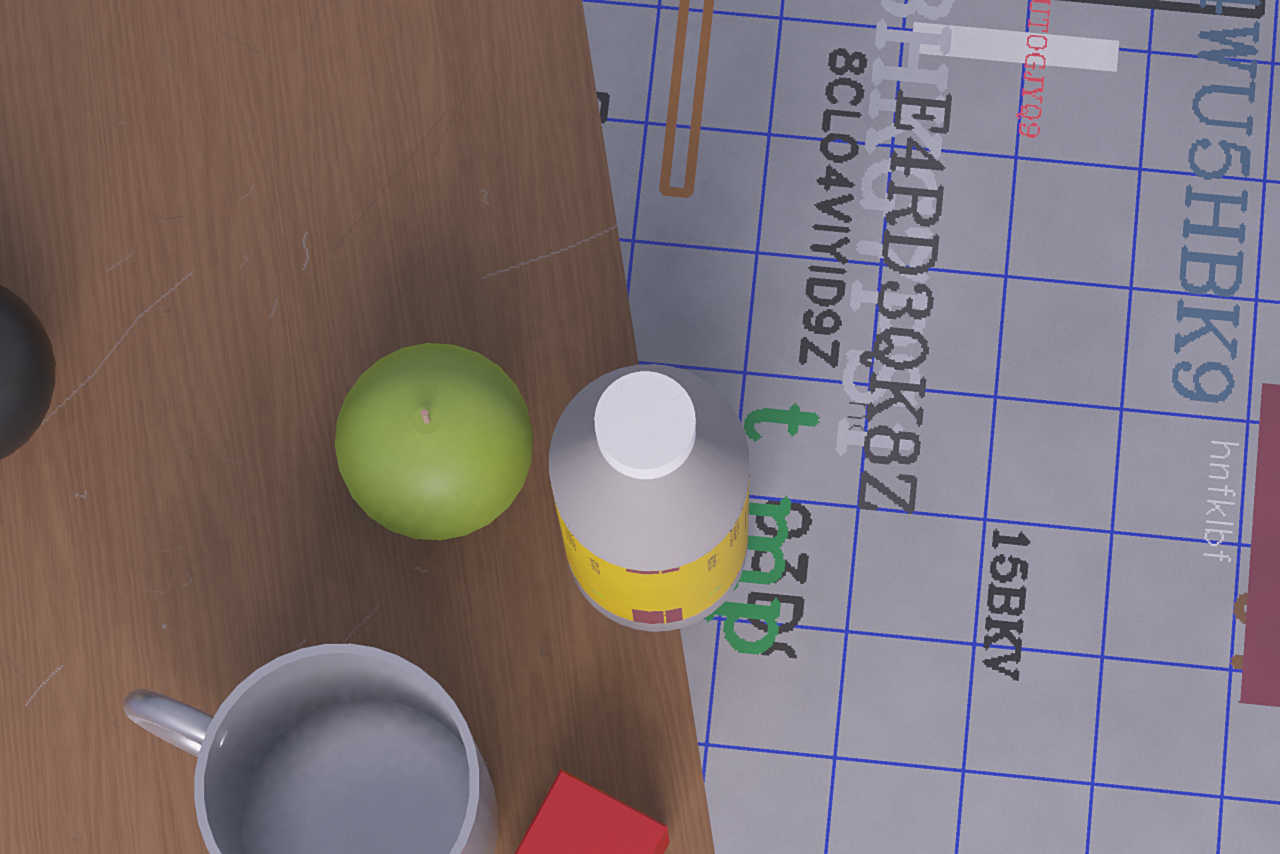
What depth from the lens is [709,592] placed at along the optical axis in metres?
1.209

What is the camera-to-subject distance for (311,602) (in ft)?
4.110

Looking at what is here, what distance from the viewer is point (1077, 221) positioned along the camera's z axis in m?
1.278

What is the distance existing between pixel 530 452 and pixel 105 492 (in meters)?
0.154

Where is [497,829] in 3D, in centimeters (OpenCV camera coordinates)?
(-4.8, 13.6, 123.0)

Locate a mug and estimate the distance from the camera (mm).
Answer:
[332, 759], 1236 mm

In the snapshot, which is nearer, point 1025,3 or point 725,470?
point 725,470

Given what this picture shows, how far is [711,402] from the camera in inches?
44.31

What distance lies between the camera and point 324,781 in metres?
1.234

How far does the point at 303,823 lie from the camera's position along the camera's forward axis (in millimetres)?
1231

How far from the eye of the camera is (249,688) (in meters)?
1.151

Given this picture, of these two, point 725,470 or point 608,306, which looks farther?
point 608,306

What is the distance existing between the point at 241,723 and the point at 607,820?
123 millimetres

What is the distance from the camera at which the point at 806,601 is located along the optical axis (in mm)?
1249

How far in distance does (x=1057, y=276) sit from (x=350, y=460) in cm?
25.8

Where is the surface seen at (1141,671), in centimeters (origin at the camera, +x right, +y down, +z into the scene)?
(17.1, 8.3, 124.0)

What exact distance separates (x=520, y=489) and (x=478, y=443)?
3.4 centimetres
